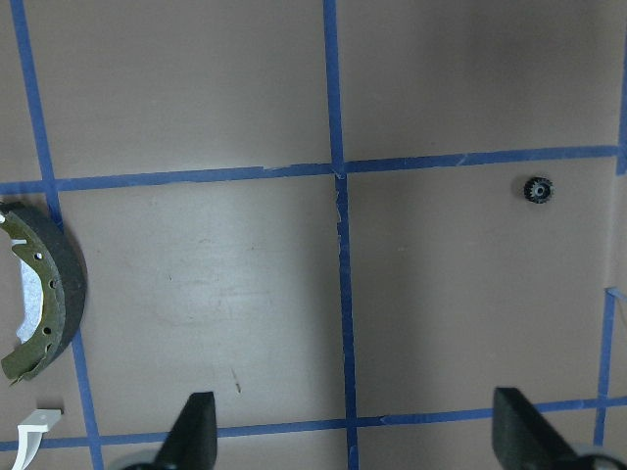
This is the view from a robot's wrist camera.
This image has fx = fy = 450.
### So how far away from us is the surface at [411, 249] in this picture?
15.6 inches.

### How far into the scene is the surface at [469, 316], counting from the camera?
16.2 inches.

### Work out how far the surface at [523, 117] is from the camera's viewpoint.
14.8 inches.

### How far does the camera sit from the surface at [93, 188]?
14.8 inches.

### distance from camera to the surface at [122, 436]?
16.7 inches.

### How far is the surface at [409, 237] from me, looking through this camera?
15.5 inches.

